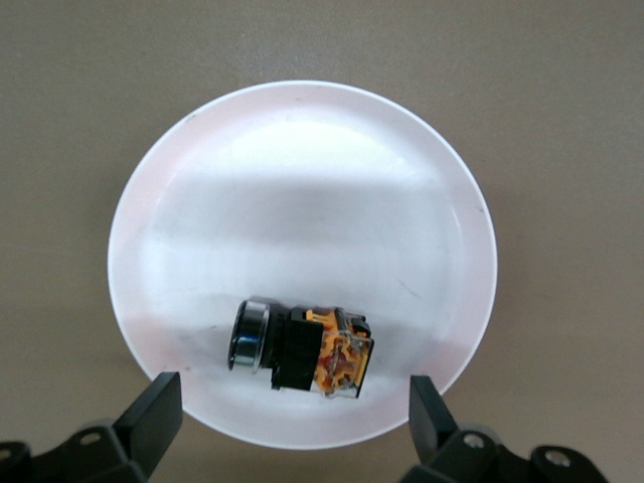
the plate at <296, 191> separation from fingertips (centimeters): 9.0
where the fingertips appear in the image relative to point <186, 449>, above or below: above
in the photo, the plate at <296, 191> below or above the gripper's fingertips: above
